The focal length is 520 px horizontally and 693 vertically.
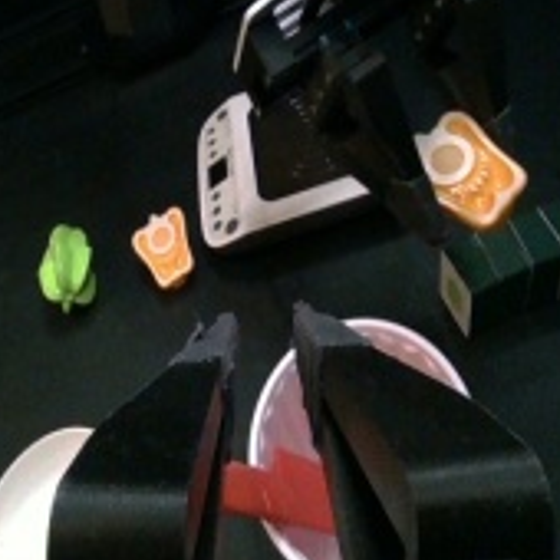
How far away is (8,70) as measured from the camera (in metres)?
0.86

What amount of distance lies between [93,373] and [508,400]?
13.15 inches

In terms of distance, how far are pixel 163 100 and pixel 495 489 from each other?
0.67m

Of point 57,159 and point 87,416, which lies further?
point 57,159

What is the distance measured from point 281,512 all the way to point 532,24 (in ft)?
1.75

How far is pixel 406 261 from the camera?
17.45 inches

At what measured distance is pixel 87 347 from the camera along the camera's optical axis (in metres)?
0.47

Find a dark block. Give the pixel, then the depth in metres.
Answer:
[545,248], 0.369 metres

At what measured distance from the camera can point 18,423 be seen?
0.44 meters

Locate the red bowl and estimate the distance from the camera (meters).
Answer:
(284, 420), 0.273 meters

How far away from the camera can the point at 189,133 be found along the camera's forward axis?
62.6cm

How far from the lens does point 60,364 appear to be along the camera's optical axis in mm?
467

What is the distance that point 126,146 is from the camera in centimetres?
64.5

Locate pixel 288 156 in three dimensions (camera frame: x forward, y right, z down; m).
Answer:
(0.502, 0.007, -0.089)

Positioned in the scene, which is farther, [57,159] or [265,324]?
[57,159]

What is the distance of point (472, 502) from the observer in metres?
0.07

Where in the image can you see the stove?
[242,166]

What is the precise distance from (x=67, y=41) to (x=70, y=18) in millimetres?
46

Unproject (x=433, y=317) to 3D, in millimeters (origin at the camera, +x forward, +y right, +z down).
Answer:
(407, 117, 22)

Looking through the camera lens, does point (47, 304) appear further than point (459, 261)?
Yes
